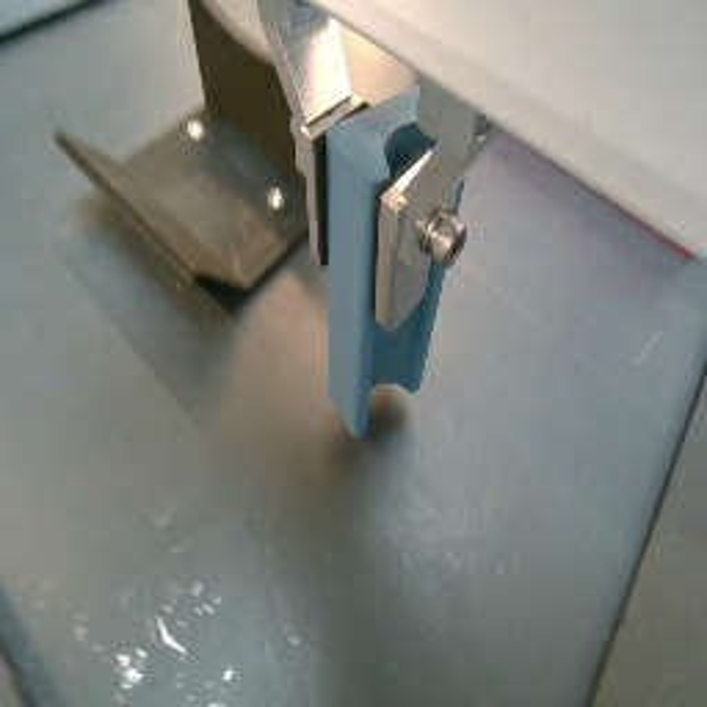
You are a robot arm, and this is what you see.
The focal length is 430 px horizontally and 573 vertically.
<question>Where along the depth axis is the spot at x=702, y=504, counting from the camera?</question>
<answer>18.2 cm</answer>
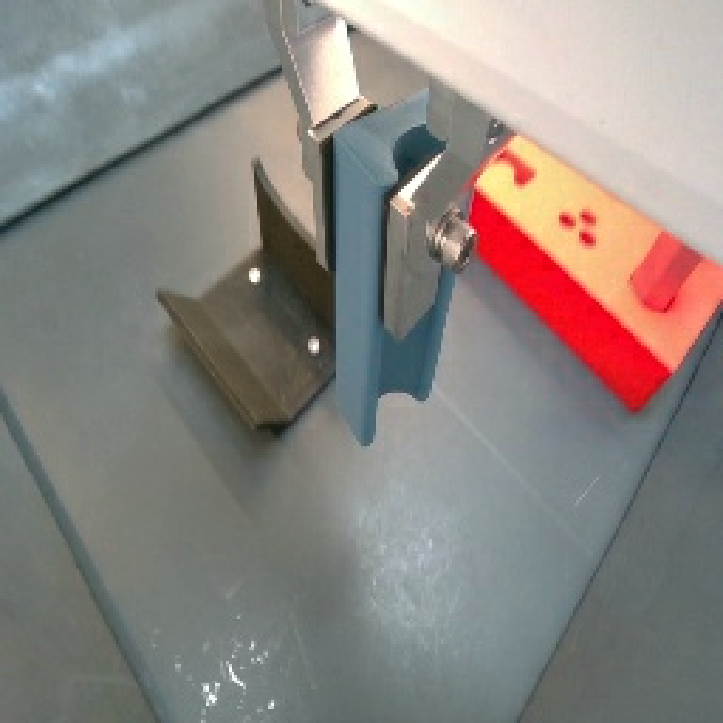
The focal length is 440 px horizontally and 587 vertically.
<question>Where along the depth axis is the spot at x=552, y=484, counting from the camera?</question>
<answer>32.6 cm</answer>
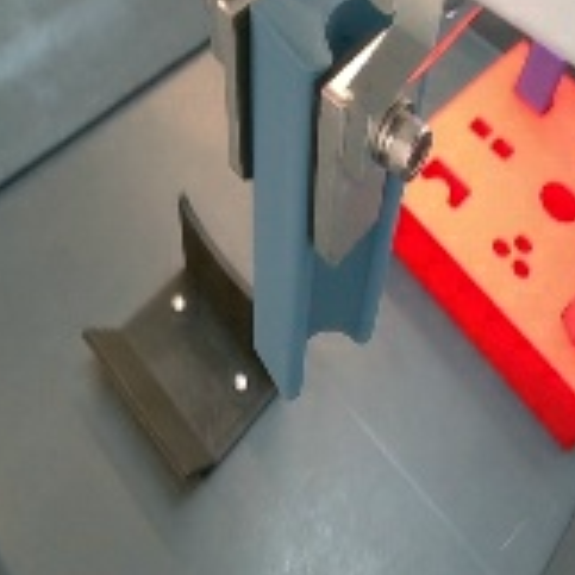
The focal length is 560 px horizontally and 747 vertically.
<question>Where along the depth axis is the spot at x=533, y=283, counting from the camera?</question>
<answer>45.2 cm</answer>
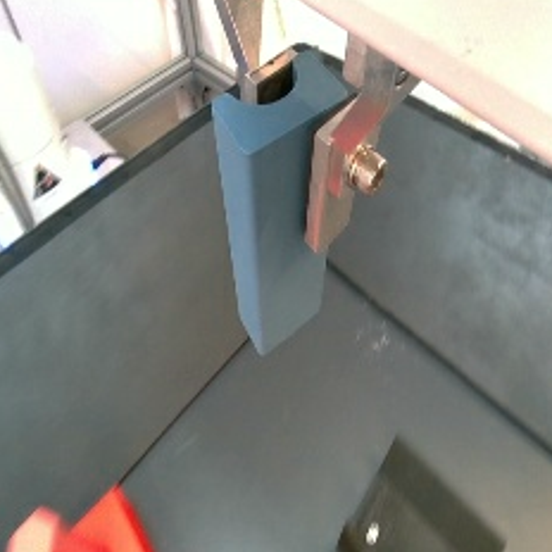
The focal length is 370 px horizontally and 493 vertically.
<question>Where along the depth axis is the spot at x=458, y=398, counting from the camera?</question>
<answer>46.1 cm</answer>
